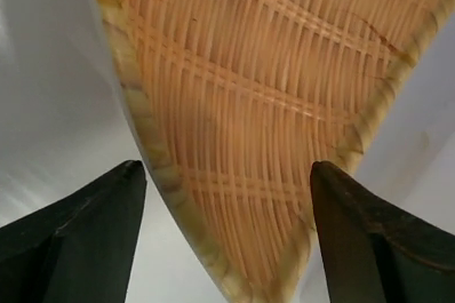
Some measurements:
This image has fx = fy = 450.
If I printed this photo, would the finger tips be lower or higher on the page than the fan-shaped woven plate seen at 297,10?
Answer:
lower
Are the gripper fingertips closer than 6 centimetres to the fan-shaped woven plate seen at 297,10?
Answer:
no
